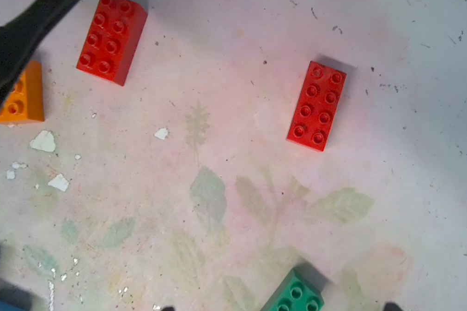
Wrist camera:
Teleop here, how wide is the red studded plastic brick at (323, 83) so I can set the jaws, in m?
0.032 m
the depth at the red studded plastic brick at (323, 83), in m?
That's 0.258 m.
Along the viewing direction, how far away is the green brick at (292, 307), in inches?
Roughly 9.8 in.
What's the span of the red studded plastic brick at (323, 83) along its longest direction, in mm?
Roughly 63 mm.
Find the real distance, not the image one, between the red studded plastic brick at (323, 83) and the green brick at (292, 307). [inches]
Roughly 6.7 in in a straight line.
